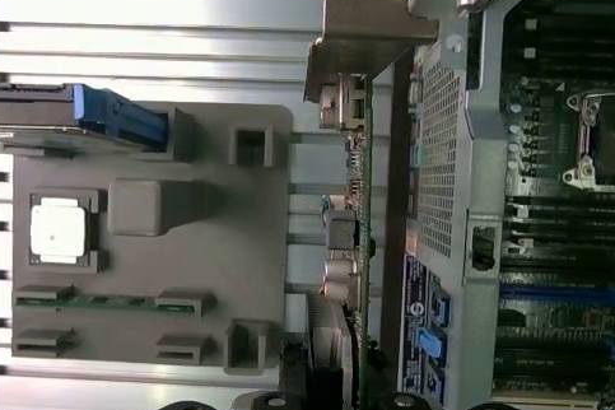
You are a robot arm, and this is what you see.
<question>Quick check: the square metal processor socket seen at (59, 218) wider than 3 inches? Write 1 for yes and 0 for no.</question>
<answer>0</answer>
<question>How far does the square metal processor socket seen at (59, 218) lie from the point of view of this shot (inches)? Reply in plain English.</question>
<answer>The depth is 15.0 inches.</answer>
